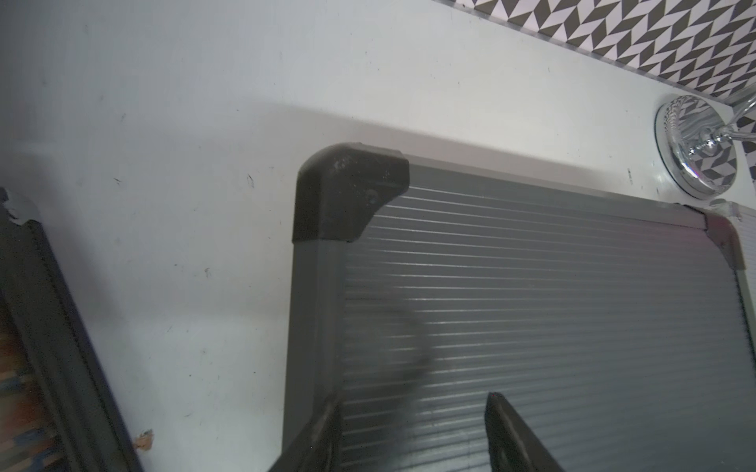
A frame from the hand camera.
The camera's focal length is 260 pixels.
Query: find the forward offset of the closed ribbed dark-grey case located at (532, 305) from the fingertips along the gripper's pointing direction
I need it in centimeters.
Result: 4.6 cm or so.
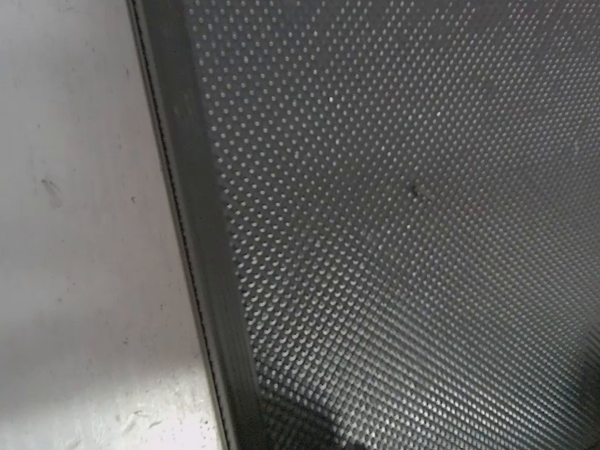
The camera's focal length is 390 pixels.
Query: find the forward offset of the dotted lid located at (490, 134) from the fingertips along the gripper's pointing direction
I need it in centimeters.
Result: 5.8 cm or so.
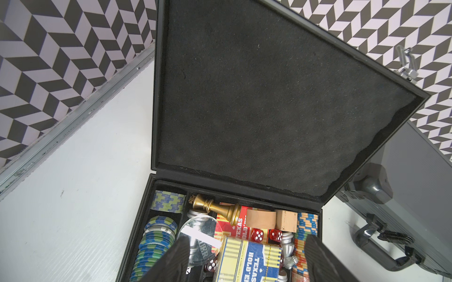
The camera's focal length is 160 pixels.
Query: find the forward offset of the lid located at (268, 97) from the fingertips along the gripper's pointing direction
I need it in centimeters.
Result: 12.4 cm or so.
